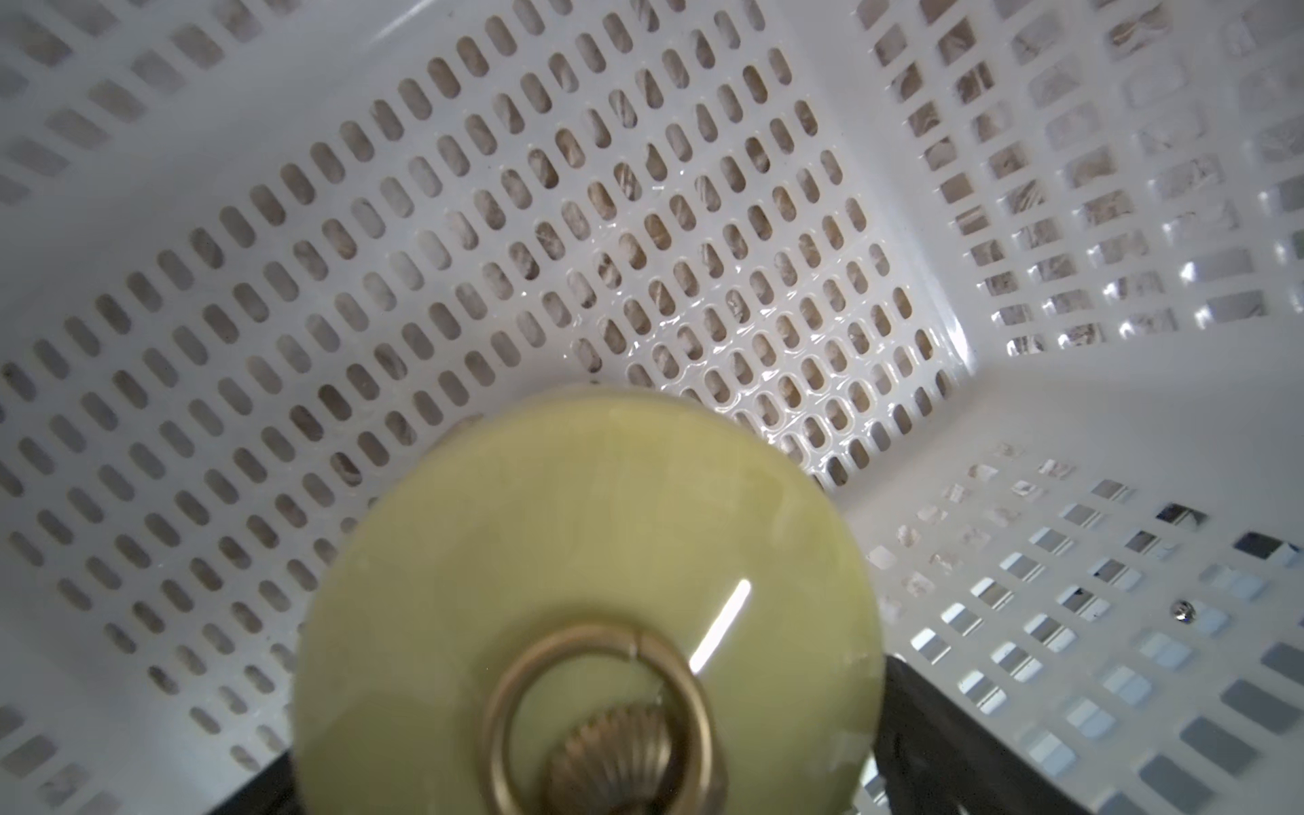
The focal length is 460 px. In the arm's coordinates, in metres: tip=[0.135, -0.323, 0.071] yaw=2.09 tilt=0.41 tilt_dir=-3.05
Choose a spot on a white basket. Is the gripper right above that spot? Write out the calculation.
White basket: at (1025, 171)
Going straight down, the gripper lands at: (614, 571)
Error right in the image ≈ 0.106 m
Error up in the image ≈ 0.110 m
Image right, in the arm's axes = (cos(yaw), sin(yaw)) = (cos(2.09), sin(2.09)) = (-0.496, 0.868)
Image up, in the arm's axes = (-sin(yaw), cos(yaw)) = (-0.868, -0.496)
Move = error right × image right + error up × image up = 0.106 × (-0.496, 0.868) + 0.110 × (-0.868, -0.496) = (-0.148, 0.037) m
Goal = tip + move = (0.135, -0.323) + (-0.148, 0.037) = (-0.013, -0.286) m
Length of the move = √((-0.148)² + 0.037²) = 0.153 m
Lined up (within 0.02 m)? 0.153 ≥ 0.02, so no
